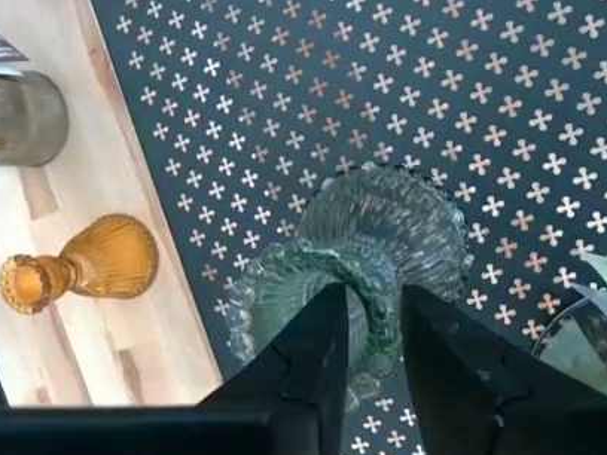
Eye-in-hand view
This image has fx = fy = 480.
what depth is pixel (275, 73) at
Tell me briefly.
The distance between the lens and pixel (275, 73) is 19.2 centimeters.

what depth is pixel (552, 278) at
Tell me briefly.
The distance between the lens and pixel (552, 278) is 17.0 centimeters.

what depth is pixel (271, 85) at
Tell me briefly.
The distance between the lens and pixel (271, 85) is 19.4 centimeters.

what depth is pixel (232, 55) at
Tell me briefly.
The distance between the lens and pixel (232, 55) is 19.7 centimeters.

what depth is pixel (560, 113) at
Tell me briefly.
The distance between the lens and pixel (560, 113) is 16.1 centimeters.

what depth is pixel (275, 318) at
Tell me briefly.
The distance between the lens and pixel (275, 318) is 11.6 centimeters.

